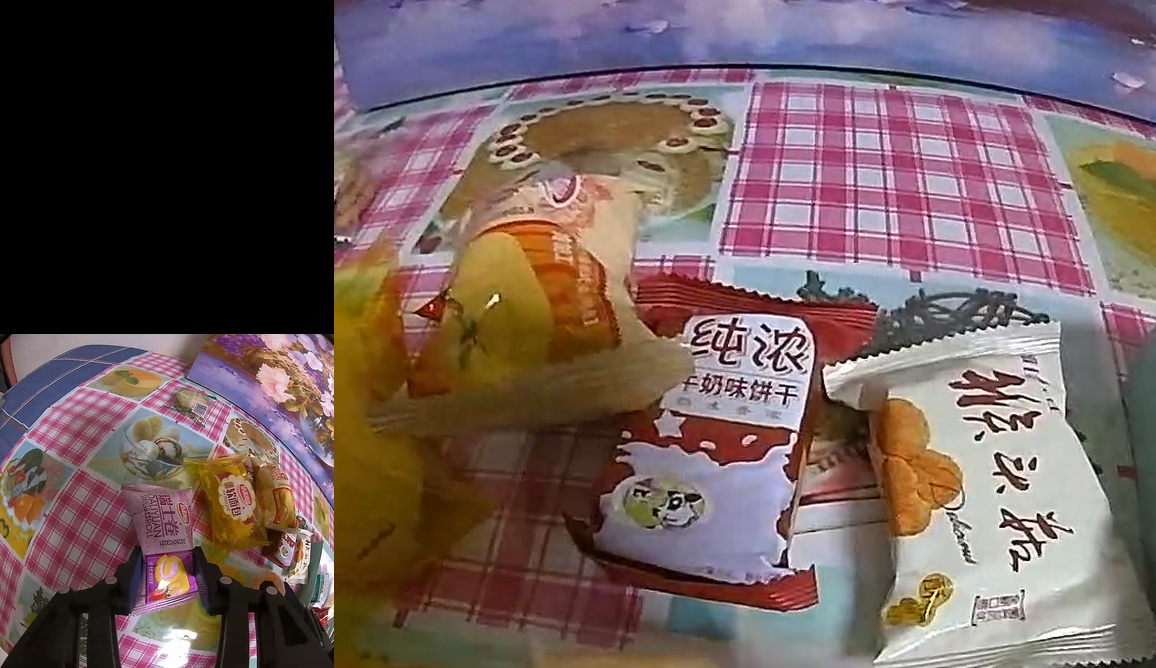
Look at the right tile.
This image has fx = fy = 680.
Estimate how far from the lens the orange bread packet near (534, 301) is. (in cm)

13.6 cm

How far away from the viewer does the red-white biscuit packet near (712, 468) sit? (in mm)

137 mm

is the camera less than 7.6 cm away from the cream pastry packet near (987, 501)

no

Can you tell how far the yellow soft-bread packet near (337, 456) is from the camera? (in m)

0.129 m

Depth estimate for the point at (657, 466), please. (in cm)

13.8 cm

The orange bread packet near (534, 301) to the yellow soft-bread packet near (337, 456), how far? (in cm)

5.7 cm

